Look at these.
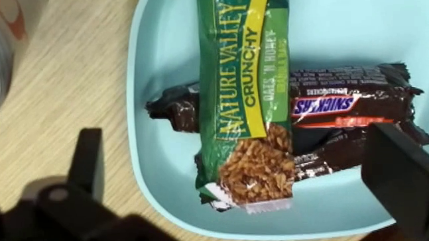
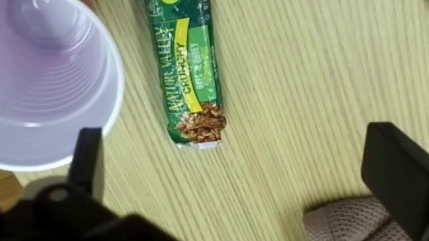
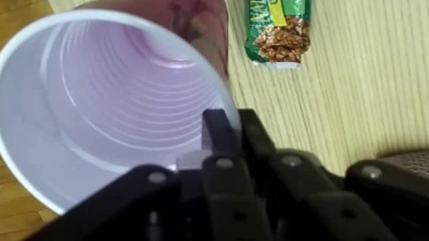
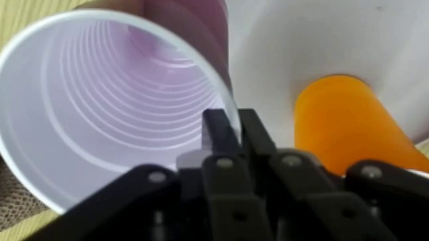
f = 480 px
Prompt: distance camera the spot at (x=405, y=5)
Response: The camera is 329mm from the spot at (x=405, y=5).

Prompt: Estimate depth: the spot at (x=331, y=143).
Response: 290mm or so.

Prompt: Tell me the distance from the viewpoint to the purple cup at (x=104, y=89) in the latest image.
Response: Maybe 220mm.

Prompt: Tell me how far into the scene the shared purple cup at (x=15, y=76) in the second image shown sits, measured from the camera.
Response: Approximately 268mm.

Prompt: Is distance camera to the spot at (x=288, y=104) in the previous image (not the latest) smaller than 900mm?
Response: Yep.

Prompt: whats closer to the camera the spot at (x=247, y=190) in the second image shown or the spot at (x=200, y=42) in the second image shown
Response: The spot at (x=200, y=42) in the second image shown is nearer the lens.

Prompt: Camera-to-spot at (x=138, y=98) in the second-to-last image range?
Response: Roughly 225mm from the viewpoint.

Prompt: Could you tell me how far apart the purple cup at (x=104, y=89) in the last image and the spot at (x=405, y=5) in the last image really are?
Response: Somewhere around 213mm.

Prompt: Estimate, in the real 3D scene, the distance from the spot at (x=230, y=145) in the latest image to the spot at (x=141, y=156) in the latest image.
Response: My estimate is 77mm.

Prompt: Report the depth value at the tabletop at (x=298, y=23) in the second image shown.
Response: Depth: 344mm.

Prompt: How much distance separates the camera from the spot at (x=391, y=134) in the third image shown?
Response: It's roughly 391mm from the lens.

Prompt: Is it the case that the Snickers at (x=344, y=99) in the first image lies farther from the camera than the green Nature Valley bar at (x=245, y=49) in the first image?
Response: Yep.

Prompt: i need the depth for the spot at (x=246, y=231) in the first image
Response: About 298mm from the camera.

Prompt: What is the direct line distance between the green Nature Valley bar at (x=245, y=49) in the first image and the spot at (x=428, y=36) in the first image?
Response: Around 117mm, point to point.

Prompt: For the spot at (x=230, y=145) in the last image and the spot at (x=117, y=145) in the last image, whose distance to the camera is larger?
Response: The spot at (x=117, y=145) in the last image is deeper.

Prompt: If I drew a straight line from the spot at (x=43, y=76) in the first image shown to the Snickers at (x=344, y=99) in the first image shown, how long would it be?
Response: Just about 159mm.

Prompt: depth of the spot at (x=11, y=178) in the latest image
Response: Estimated at 394mm.

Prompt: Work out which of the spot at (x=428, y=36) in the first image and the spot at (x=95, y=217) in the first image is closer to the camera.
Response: The spot at (x=95, y=217) in the first image, I think.

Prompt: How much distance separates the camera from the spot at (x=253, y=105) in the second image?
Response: Somewhere near 368mm.

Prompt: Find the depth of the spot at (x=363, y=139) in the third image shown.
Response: The spot at (x=363, y=139) in the third image shown sits about 394mm away.

